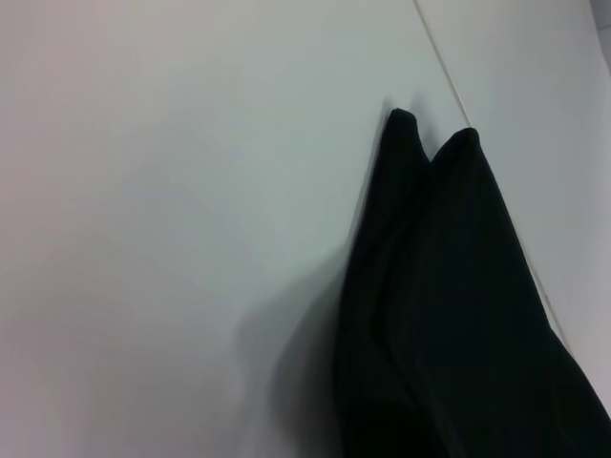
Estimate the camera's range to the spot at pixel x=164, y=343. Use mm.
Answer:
149 mm
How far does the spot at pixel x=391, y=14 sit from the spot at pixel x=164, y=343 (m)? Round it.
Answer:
0.20 m
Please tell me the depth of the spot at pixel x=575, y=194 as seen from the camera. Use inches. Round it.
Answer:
22 in
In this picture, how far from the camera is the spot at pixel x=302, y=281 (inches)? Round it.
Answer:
8 in
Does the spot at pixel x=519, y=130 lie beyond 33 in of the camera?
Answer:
no
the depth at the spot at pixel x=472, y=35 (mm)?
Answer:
369 mm
